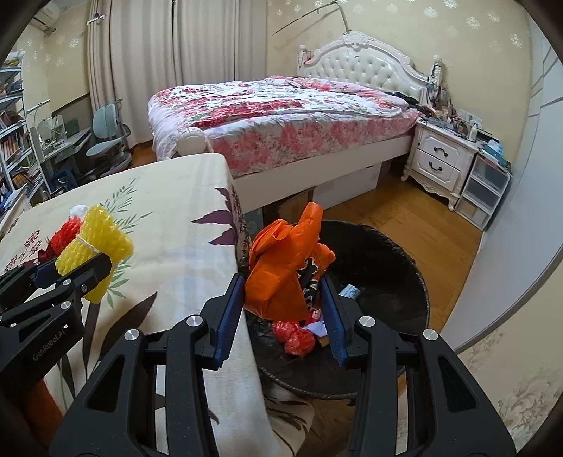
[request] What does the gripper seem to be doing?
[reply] It seems to be putting a crumpled orange item into a round black bin.
[request] From the camera's point of view, is the white nightstand located at (444, 165) more than 270 centimetres away? True or false?
[reply] false
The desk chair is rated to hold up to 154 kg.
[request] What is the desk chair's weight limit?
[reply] 154 kg
[request] What's the range from the camera to the bed located at (273, 115)? Write numbers in words.
[reply] seventy-four centimetres
[request] What is the distance between the camera and pixel (413, 150)? Write numbers in words.
[reply] one hundred forty-three centimetres
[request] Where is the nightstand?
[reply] The nightstand is next to the bed.
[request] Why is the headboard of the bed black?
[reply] It isn't black; it's white.
